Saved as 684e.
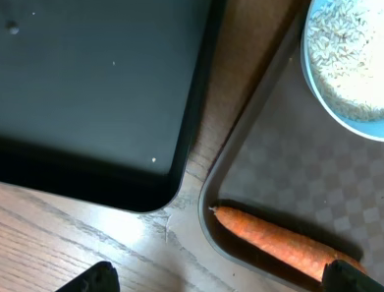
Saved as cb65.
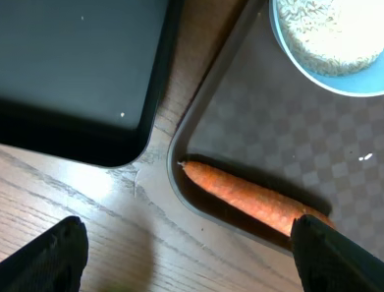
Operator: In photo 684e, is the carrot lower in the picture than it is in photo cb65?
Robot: Yes
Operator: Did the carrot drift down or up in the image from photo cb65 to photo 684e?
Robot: Down
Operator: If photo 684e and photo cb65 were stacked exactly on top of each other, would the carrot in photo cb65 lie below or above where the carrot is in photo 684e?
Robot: Above
